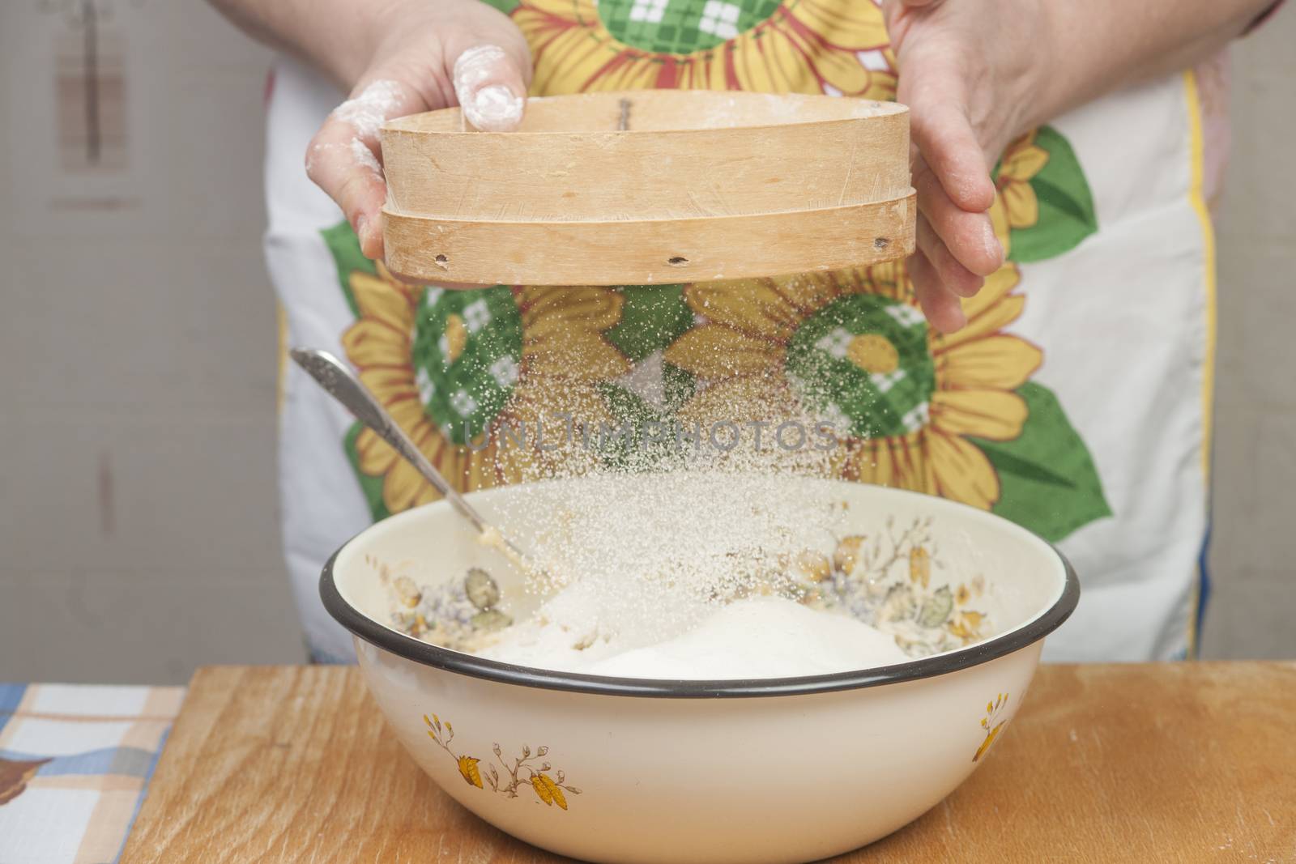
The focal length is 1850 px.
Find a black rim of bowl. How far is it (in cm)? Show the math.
Pixel: (693, 687)
Endpoints: (330, 615), (1046, 635)
Size in the image = sqrt((1046 - 330)^2 + (635 - 615)^2) = 716 px
Actual size ≈ 25.2 cm
Distance from the camera = focal length * actual size / size in the image = 1850 * 25.2 / 716 = 65.1 cm
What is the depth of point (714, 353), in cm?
79.1
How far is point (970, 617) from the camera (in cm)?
80.5
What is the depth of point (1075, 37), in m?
0.882
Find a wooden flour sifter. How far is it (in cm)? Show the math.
Pixel: (651, 188)
Endpoints: (386, 203), (907, 176)
Size in the image = sqrt((907 - 386)^2 + (203 - 176)^2) = 522 px
Actual size ≈ 17.6 cm
Distance from the camera = focal length * actual size / size in the image = 1850 * 17.6 / 522 = 62.4 cm
